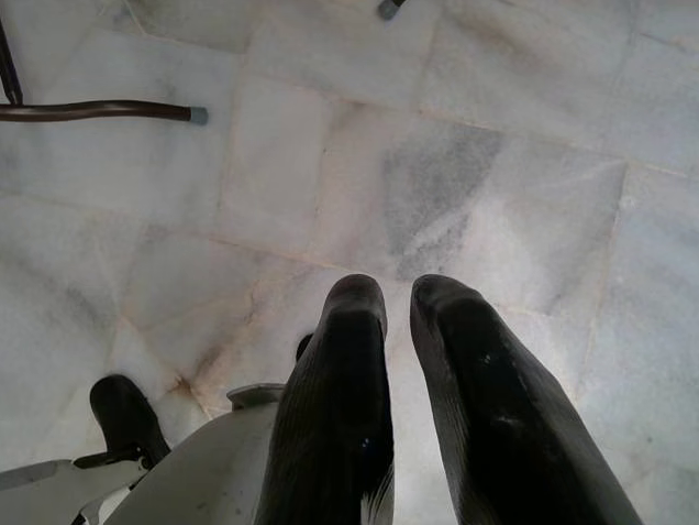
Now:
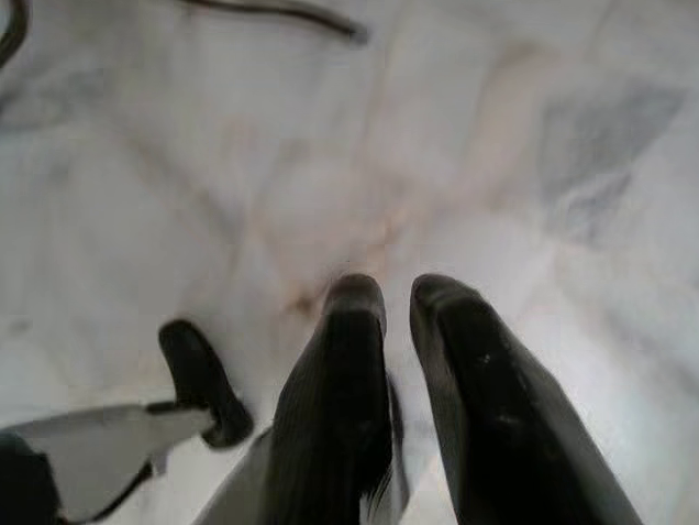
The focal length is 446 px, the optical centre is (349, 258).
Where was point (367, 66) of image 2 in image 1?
[212, 144]
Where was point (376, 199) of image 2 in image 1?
[237, 272]
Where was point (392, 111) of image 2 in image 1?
[242, 185]
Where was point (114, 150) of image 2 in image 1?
out of view
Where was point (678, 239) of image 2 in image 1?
[516, 268]
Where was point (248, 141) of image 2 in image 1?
[109, 231]
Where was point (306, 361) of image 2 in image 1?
on the gripper
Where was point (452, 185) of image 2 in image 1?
[306, 248]
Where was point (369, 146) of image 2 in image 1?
[224, 222]
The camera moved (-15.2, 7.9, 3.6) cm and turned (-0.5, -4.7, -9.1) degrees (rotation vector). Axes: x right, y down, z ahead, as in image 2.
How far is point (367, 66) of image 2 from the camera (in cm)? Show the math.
Same point in image 1: (212, 144)
Lens distortion: small
With the camera's turn undone = (212, 144) rotated by (0.5, 4.7, 9.1) degrees = (270, 125)
Disparity in x = 270 - 367 = -97 px
Pixels from centre = 270 - 349 = -79 px
Depth = (focal length * move right - pixels from centre * move ahead) / disparity = (446 * (-15.2) - (-79) * 3.6) / (-97) = (-6779.2 - (-284.4)) / (-97) = -6494.8 / (-97) = 67.0 cm
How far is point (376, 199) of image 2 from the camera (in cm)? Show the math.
Same point in image 1: (237, 272)
Lens distortion: small
With the camera's turn undone = (237, 272) rotated by (0.5, 4.7, 9.1) degrees = (275, 253)
Disparity in x = 275 - 376 = -101 px
Pixels from centre = 275 - 349 = -74 px
Depth = (focal length * move right - pixels from centre * move ahead) / disparity = (446 * (-15.2) - (-74) * 3.6) / (-101) = (-6779.2 - (-266.4)) / (-101) = -6512.8 / (-101) = 64.5 cm
